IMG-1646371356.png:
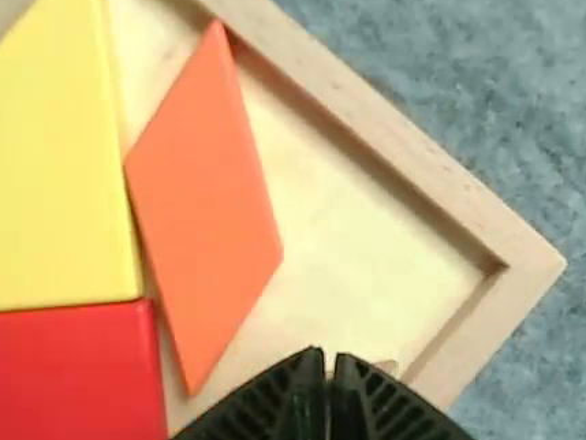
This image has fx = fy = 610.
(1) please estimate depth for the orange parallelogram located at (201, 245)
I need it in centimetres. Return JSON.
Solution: {"value_cm": 12.2}
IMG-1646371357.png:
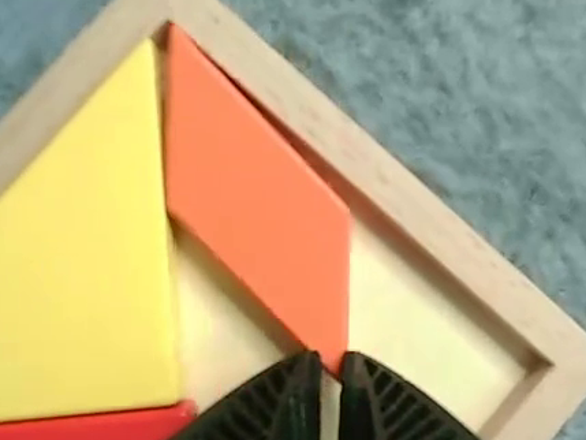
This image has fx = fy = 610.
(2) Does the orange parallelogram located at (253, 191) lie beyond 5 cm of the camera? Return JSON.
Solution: {"value": true}
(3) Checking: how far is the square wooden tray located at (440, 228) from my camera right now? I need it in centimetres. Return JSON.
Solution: {"value_cm": 12.2}
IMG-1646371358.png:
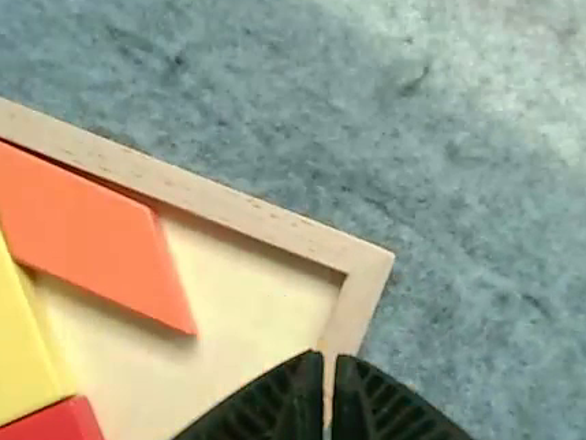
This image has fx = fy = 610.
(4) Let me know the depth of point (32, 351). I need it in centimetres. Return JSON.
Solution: {"value_cm": 15.7}
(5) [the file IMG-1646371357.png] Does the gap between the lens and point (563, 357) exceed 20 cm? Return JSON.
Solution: {"value": false}
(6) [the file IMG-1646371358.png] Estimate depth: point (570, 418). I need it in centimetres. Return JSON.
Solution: {"value_cm": 15.5}
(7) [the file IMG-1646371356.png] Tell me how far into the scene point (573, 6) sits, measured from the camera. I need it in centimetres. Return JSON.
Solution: {"value_cm": 13.2}
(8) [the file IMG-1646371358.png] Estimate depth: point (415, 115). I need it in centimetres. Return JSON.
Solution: {"value_cm": 17.0}
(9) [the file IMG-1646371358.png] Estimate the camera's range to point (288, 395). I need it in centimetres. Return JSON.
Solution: {"value_cm": 10.9}
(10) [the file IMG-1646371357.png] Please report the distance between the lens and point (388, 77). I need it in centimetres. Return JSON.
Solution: {"value_cm": 13.1}
